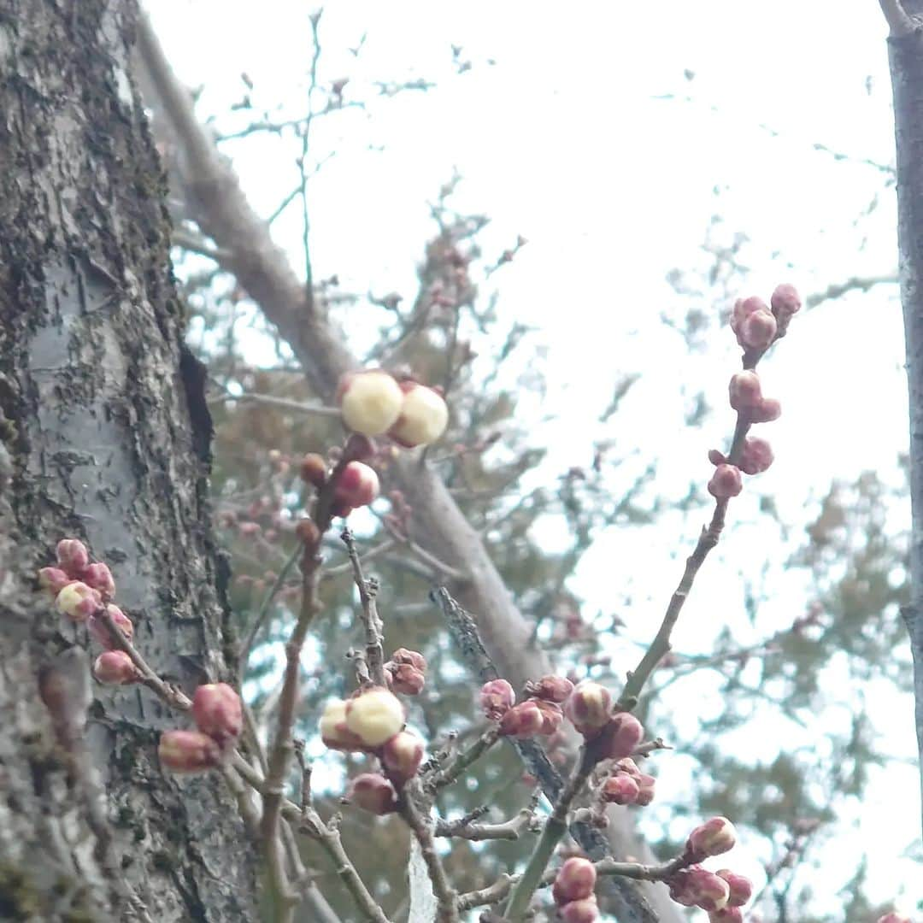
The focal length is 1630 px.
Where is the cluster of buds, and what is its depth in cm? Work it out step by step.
Pixel: (749, 388)
Opposite edges: (728, 498), (778, 286)
Apparent size = √((778 − 728)² + (498 − 286)²) = 218 px
Real size ≈ 3.0 cm
Depth = focal length × real size / apparent size = 1630 × 3.0 / 218 = 22.4 cm
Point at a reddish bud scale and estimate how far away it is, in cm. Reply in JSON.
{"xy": [187, 751], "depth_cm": 18.2}
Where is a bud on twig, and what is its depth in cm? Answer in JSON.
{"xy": [369, 402], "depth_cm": 17.2}
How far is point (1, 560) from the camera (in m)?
0.204
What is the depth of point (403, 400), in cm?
17.8
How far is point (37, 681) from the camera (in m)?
0.192
